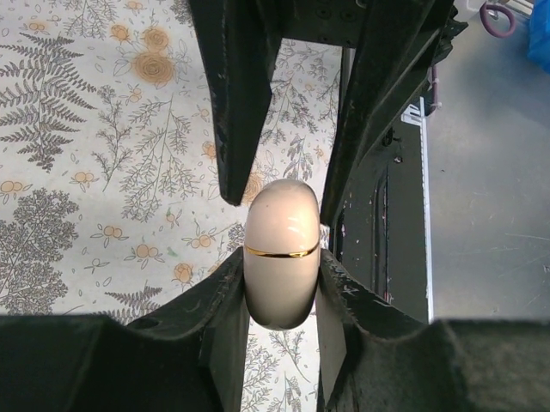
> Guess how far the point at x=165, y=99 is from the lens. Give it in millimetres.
About 421 mm.
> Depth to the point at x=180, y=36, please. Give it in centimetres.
About 45.4 cm from the camera.
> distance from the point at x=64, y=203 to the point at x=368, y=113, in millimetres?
Roughly 333 mm in a straight line.
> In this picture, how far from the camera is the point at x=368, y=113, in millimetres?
110 mm, roughly.
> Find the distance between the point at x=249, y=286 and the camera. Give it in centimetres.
The depth is 10.8 cm.
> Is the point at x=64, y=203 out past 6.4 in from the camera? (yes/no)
Yes.
